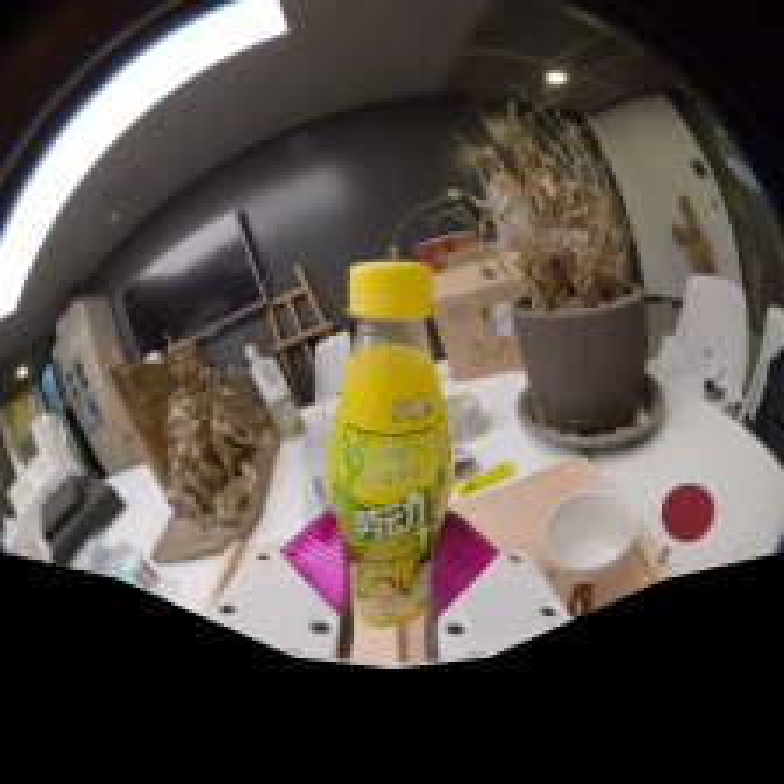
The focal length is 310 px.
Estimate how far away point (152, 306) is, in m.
2.045
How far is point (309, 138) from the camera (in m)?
1.813
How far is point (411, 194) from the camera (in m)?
2.090
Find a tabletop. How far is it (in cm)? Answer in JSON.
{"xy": [495, 442], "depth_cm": 49.2}
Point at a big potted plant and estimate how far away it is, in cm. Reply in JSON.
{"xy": [572, 253], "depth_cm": 34.6}
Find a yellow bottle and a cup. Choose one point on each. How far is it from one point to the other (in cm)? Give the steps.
Yellow bottle: at (390, 449), depth ≈ 9.8 cm
Cup: at (589, 540), depth ≈ 23.8 cm
Gap across the image ≈ 24.6 cm
Depth gap = 23.8 - 9.8 = 14.0 cm
Straight-line distance = sqrt(gap across the image^2 + depth gap^2) = sqrt(24.6^2 + 14.0^2) = 28.3 cm
